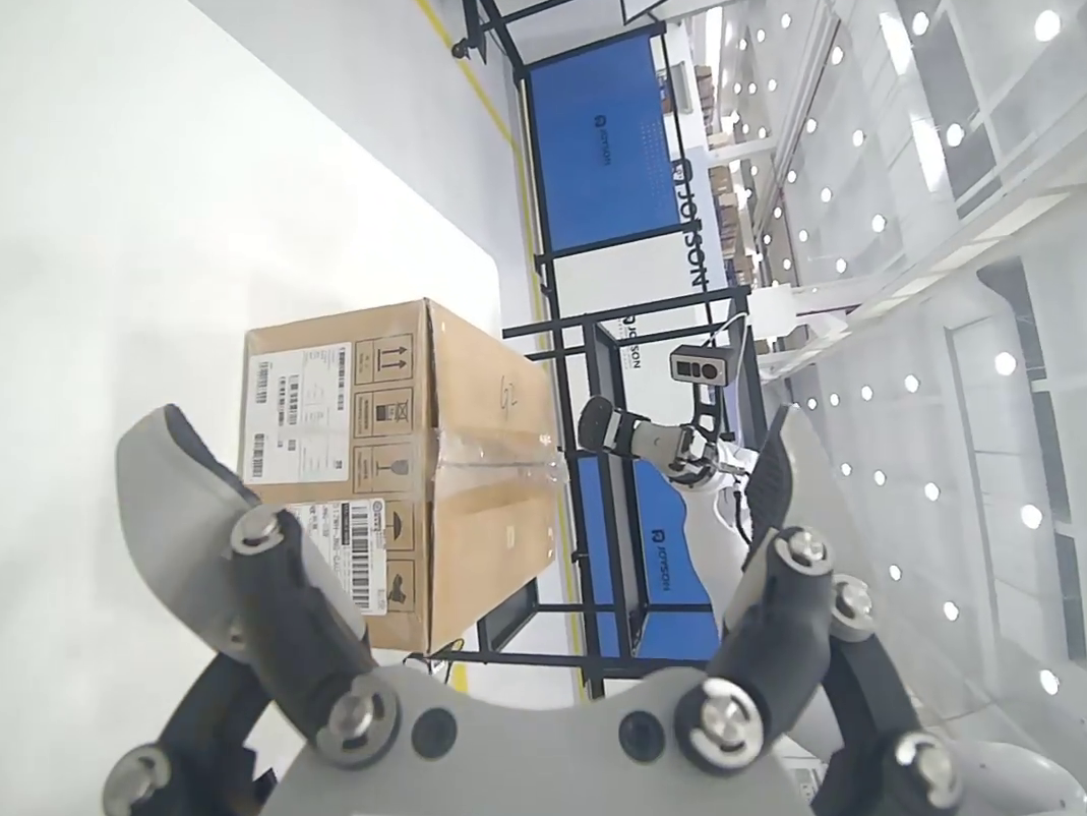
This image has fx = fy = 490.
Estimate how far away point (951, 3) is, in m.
3.52
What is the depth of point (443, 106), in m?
2.38
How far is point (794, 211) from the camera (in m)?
5.19
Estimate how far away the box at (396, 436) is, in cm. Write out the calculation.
Physical size: about 23.8 cm
Edge pixels: (375, 308), (432, 650)
Size in the image = sqrt((432 - 375)^2 + (650 - 308)^2) = 347 px
Depth = focal length * physical size / size in the image = 490 * 23.8 / 347 = 33.6 cm
